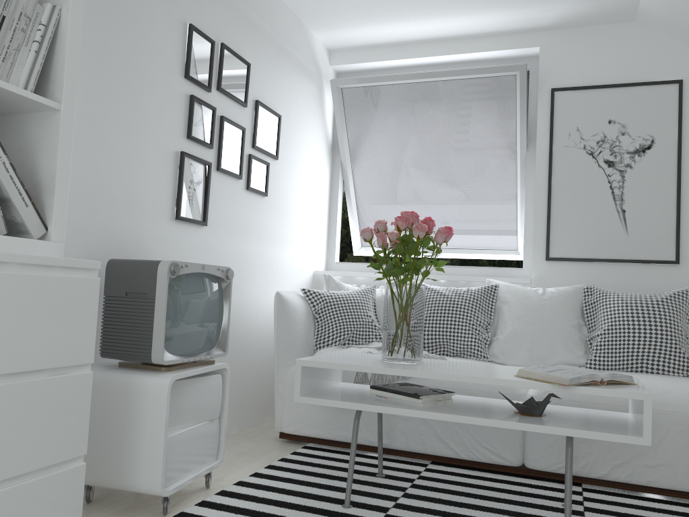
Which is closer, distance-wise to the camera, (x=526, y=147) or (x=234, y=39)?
(x=234, y=39)

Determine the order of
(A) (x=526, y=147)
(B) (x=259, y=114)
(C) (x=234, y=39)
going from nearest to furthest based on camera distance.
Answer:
(C) (x=234, y=39)
(B) (x=259, y=114)
(A) (x=526, y=147)

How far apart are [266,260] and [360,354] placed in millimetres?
1096

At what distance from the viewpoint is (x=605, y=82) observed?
3.61 m

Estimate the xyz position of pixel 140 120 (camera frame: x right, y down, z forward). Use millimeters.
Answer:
(-823, -557, 2405)

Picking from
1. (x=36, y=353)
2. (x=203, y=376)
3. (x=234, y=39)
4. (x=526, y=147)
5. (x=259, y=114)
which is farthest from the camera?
(x=526, y=147)

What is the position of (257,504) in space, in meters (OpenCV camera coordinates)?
(-0.31, 0.88, 2.13)

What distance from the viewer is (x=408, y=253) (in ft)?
7.39

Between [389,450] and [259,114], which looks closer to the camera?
[389,450]

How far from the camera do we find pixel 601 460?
2.49m

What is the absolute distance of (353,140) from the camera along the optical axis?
4.26m

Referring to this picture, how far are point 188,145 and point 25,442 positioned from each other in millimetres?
1609

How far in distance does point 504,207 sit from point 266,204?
5.58 feet

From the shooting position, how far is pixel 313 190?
405 centimetres

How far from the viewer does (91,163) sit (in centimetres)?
217

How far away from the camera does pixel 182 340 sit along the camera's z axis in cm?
208

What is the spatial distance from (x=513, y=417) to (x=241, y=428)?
1686 millimetres

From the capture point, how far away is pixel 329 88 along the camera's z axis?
14.0 ft

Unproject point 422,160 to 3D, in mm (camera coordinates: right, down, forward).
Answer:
(542, -683, 4164)

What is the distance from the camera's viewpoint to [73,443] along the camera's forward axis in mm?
1550

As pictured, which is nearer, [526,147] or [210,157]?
[210,157]

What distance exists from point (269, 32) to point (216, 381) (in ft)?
6.84

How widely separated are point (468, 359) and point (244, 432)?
4.13ft
